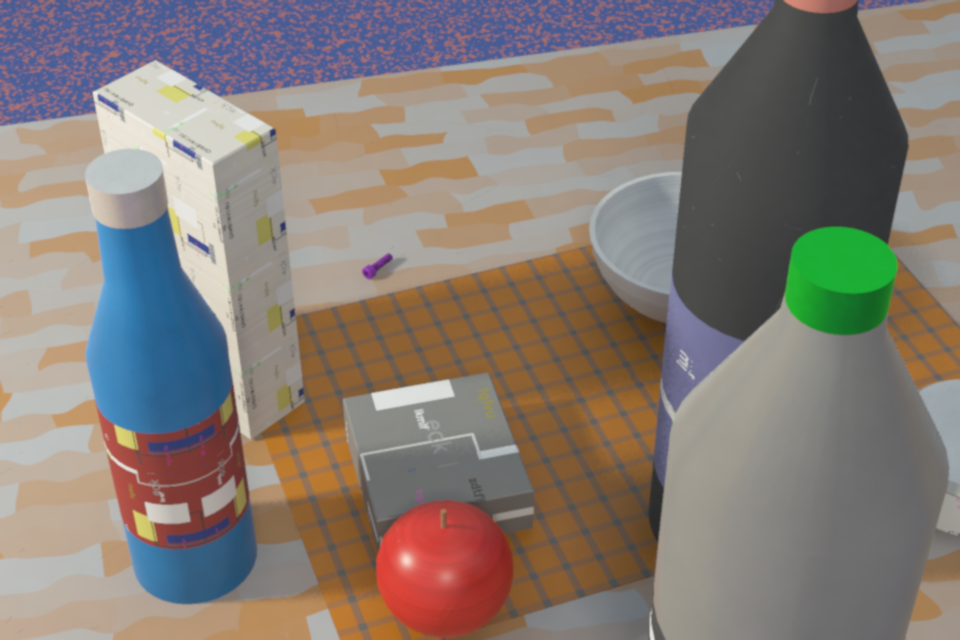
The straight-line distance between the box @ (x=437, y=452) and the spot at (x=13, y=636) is 21.7cm.
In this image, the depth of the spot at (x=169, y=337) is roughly 66.2cm.
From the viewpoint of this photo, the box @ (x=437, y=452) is 79.4cm away.
